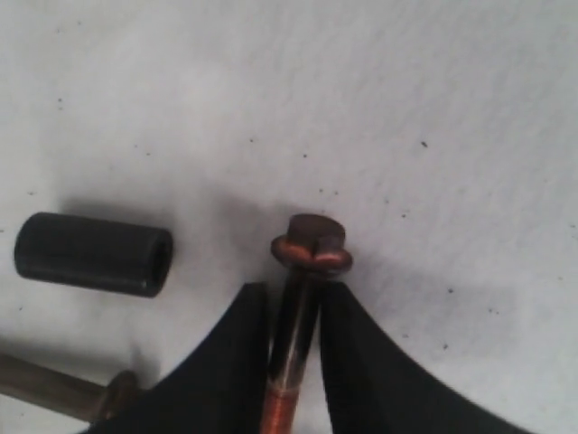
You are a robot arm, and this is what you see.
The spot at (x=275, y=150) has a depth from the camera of 12 cm.
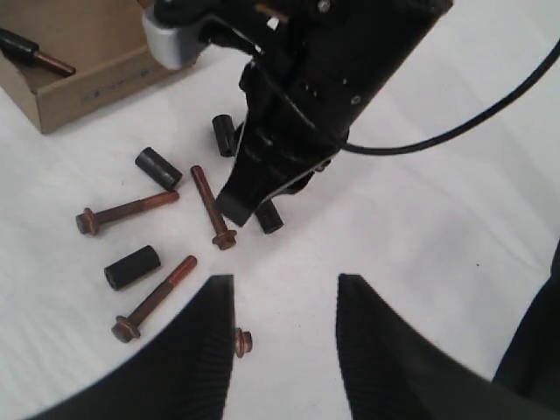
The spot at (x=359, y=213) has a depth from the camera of 41 cm.
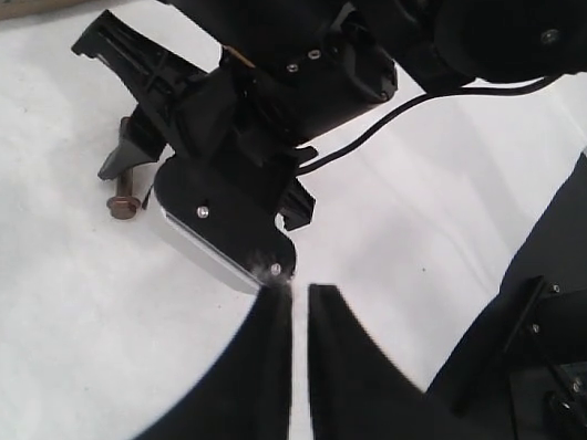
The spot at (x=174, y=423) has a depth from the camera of 7 cm.
